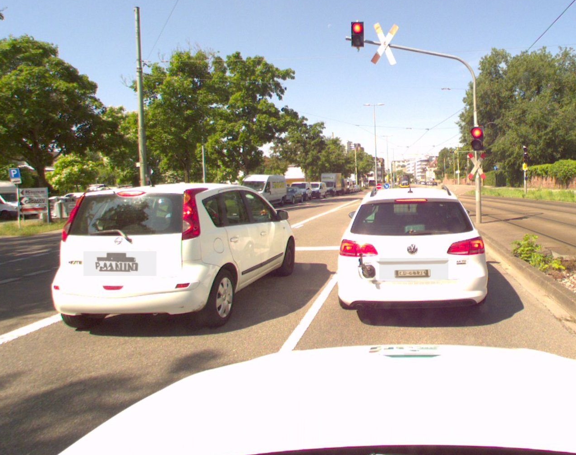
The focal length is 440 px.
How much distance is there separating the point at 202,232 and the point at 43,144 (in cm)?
3003

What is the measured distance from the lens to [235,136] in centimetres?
3673

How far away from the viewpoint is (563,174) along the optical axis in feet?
110

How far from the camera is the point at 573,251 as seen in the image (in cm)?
682

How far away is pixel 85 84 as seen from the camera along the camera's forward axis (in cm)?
2938

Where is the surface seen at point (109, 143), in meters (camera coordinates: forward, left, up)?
(29.13, 10.06, 5.09)

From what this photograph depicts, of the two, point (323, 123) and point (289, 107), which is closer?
point (289, 107)

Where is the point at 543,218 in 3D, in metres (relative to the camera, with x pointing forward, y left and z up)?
(12.81, -8.30, 0.20)

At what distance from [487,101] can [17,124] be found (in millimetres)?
46681

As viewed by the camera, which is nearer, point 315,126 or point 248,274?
point 248,274

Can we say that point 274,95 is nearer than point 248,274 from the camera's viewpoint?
No

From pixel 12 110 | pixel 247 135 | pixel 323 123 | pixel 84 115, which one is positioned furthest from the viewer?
pixel 323 123

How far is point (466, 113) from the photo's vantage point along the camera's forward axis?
54448mm

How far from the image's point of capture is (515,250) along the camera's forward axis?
7.17m

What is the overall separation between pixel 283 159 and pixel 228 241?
43.0 m

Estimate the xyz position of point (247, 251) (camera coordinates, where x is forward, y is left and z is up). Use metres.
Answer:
(5.78, 0.42, -0.28)

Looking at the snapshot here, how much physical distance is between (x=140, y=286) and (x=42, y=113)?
2243 centimetres

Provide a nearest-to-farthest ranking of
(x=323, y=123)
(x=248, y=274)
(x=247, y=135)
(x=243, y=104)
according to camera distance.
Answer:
(x=248, y=274), (x=247, y=135), (x=243, y=104), (x=323, y=123)

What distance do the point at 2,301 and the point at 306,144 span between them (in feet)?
165

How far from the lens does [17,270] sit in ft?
36.8

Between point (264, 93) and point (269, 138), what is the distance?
5.08m

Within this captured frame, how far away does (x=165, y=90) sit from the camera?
2589cm

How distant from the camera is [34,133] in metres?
29.7
